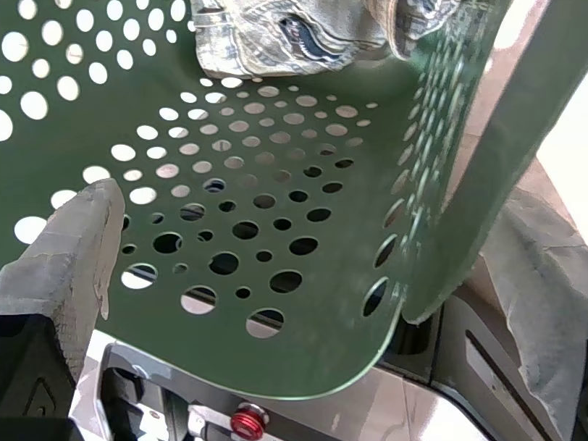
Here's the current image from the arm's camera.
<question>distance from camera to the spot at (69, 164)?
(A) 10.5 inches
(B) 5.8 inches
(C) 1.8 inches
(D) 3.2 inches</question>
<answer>A</answer>
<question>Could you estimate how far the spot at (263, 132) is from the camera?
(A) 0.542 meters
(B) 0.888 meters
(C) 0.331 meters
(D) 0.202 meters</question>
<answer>C</answer>
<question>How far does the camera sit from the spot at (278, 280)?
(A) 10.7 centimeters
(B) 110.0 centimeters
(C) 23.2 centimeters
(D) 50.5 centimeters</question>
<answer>C</answer>
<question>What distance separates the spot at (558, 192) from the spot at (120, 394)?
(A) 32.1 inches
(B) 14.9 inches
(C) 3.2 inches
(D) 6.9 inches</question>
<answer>B</answer>
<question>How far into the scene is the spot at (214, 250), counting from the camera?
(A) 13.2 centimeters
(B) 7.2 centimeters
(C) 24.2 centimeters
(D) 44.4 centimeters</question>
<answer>C</answer>
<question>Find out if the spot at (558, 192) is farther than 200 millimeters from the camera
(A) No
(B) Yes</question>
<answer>B</answer>
